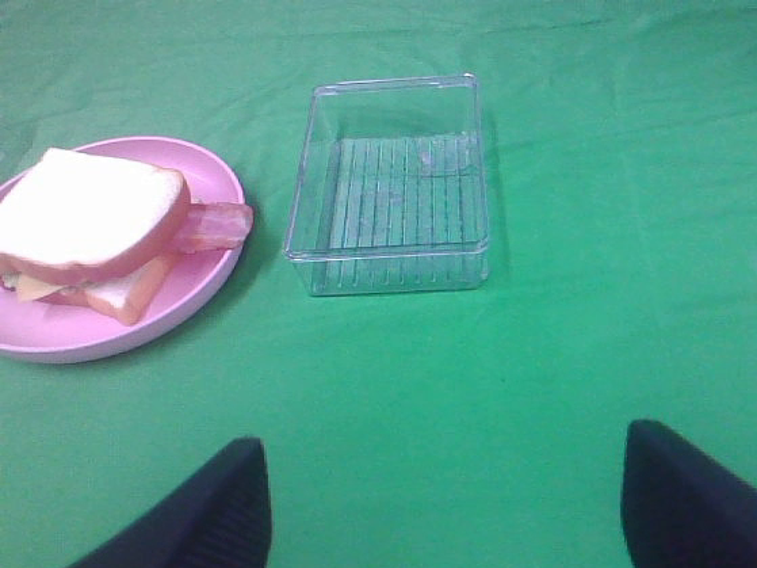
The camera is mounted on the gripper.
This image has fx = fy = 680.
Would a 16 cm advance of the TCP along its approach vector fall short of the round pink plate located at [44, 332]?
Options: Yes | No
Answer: Yes
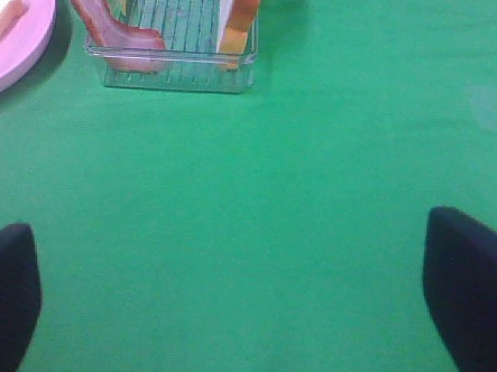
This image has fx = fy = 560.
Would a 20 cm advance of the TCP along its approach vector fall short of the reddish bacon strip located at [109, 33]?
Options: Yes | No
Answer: Yes
